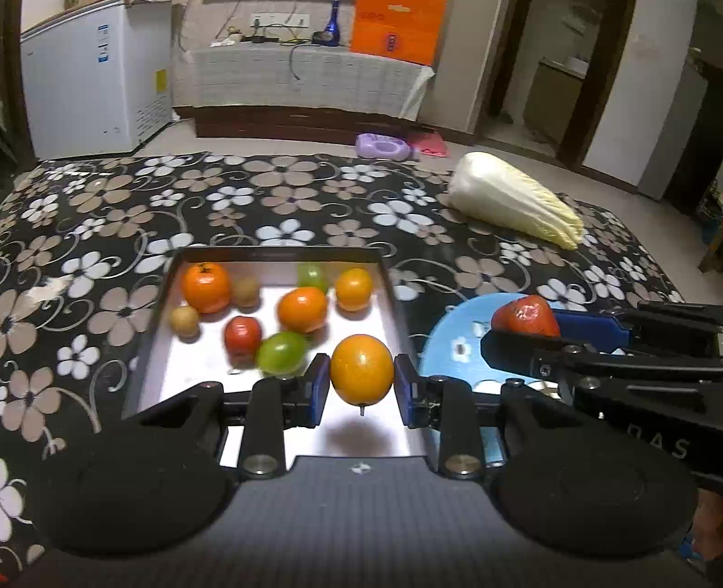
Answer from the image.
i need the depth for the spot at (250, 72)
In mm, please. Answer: about 1359mm
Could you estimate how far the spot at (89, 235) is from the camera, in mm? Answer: about 306mm
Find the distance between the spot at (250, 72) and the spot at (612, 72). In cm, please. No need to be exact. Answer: about 248cm
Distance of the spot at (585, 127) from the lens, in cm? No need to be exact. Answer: about 202cm
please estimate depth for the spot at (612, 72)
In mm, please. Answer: about 1600mm
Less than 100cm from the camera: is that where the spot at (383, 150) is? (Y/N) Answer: N
